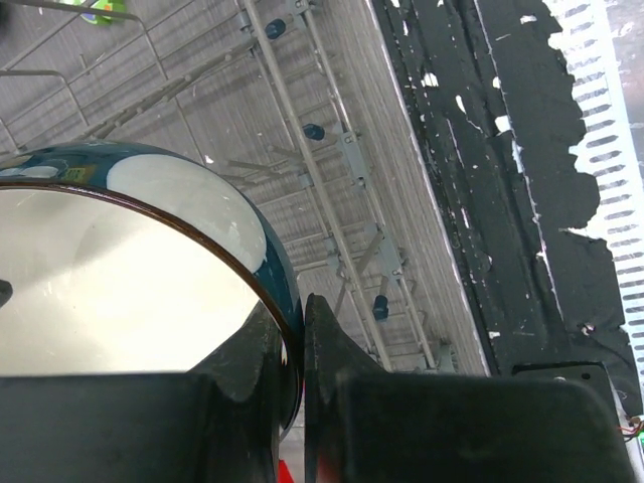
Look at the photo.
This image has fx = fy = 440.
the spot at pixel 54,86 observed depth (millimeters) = 456
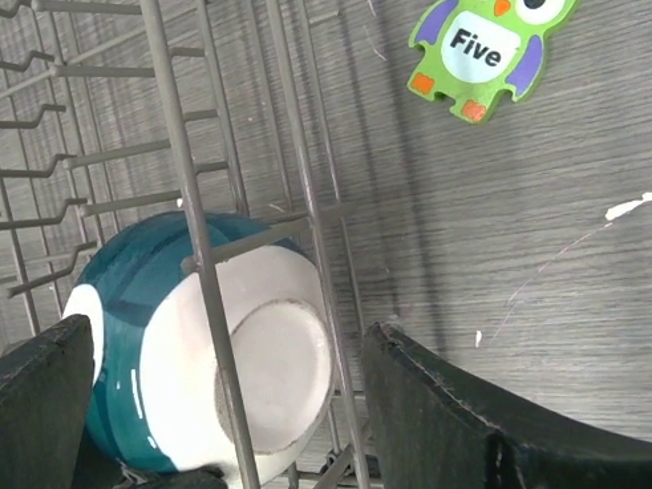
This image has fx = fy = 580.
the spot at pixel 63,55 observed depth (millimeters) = 363
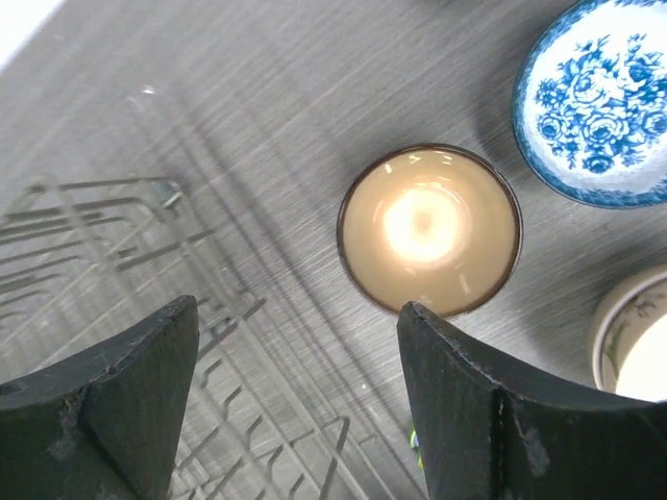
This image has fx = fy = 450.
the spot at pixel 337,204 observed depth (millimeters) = 351
